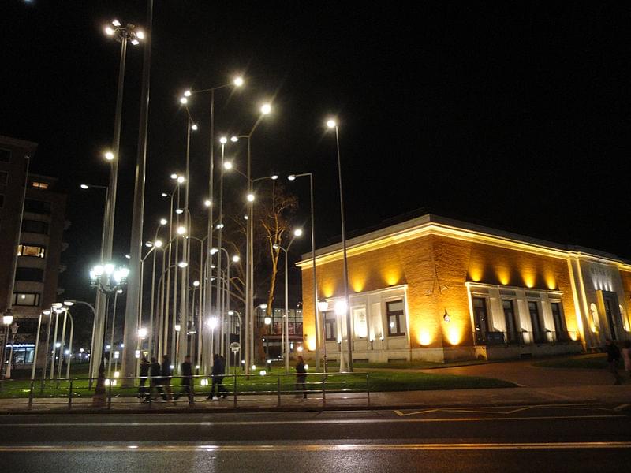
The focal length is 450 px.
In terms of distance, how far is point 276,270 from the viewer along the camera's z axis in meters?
39.3

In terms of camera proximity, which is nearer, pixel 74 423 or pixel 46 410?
pixel 74 423

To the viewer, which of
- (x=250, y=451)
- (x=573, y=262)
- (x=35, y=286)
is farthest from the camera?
(x=35, y=286)

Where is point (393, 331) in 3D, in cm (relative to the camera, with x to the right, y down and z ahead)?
(634, 776, 3653)

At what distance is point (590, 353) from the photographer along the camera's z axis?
4162 centimetres

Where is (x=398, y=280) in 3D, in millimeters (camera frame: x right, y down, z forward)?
(6819, 3587, 36656)

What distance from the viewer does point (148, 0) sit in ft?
69.1

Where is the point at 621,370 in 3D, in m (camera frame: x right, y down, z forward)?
(16.20, 7.08, 23.70)

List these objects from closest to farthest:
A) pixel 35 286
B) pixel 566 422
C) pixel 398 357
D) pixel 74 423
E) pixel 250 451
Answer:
pixel 250 451 < pixel 566 422 < pixel 74 423 < pixel 398 357 < pixel 35 286

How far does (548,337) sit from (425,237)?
54.7 feet

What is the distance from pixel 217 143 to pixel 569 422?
2522 cm

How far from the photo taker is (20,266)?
64125mm

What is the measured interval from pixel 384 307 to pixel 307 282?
1245cm

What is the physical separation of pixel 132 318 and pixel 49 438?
811 centimetres

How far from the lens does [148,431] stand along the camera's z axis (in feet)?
36.4

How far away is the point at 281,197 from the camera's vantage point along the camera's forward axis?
130ft

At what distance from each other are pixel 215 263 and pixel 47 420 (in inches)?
1257

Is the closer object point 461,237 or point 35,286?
point 461,237

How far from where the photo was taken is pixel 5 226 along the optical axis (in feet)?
201

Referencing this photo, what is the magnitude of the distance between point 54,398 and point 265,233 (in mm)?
22549

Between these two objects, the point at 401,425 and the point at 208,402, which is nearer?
the point at 401,425

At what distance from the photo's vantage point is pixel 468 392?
56.2 feet

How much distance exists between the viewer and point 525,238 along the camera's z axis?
139 ft
